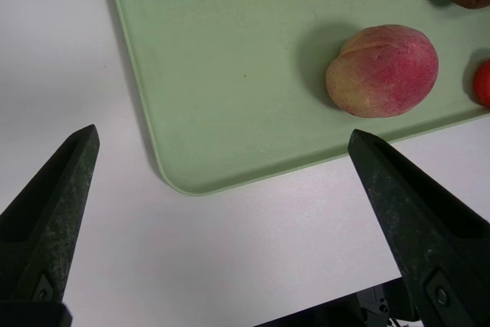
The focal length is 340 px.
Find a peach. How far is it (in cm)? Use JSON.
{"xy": [384, 69], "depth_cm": 22.8}
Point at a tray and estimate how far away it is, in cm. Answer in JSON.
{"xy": [240, 26], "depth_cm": 27.7}
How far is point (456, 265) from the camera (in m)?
0.072
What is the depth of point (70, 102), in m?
0.266
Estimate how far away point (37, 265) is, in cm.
7.4
